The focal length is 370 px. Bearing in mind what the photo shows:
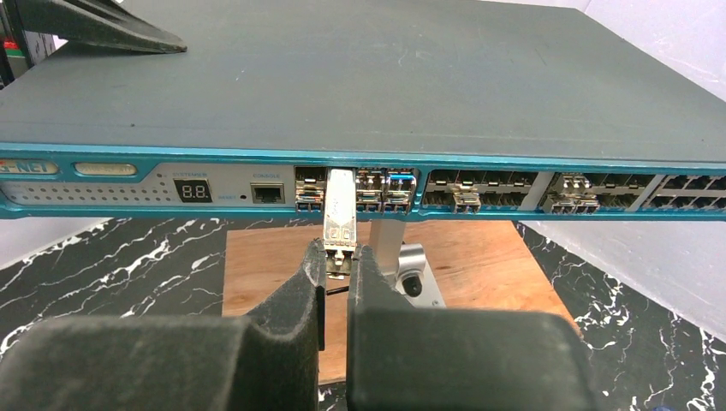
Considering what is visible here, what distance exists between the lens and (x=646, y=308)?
52.5 cm

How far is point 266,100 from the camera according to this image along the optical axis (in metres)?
0.200

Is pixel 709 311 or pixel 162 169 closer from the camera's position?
pixel 162 169

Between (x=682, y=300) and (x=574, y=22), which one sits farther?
(x=682, y=300)

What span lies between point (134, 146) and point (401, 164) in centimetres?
12.0

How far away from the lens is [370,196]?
0.183m

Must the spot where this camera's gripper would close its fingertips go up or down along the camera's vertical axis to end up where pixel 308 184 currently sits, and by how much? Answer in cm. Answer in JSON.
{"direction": "up", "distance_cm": 3.0}

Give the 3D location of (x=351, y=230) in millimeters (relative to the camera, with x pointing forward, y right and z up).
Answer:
(145, -5, -8)

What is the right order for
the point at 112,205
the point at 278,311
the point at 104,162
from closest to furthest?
1. the point at 278,311
2. the point at 104,162
3. the point at 112,205

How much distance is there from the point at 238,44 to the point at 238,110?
3.46 inches

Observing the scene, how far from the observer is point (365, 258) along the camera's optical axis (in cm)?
12.3

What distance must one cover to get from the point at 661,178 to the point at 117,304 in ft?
1.717

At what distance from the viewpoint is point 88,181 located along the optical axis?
0.168m

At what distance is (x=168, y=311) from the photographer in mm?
434

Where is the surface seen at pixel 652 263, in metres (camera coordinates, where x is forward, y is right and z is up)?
(0.531, 0.418, -0.078)

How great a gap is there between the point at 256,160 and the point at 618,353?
52.3 centimetres

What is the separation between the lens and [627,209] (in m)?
0.217

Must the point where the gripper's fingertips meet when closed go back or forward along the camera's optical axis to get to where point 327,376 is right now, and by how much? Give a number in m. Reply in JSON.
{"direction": "back", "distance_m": 0.059}

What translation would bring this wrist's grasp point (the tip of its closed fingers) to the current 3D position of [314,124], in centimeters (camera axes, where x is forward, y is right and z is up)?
(3.8, -1.7, 6.0)

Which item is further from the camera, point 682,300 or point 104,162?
point 682,300

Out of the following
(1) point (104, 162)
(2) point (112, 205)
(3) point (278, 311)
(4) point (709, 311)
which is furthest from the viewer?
(4) point (709, 311)

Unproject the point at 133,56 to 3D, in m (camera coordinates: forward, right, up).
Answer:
(0.225, -0.141, 0.094)

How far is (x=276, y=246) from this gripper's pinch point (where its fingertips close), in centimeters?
37.5

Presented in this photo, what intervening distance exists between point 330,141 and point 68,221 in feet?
1.646

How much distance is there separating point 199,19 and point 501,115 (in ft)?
0.760

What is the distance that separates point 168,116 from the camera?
182 mm

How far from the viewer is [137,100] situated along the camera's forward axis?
19.0 centimetres
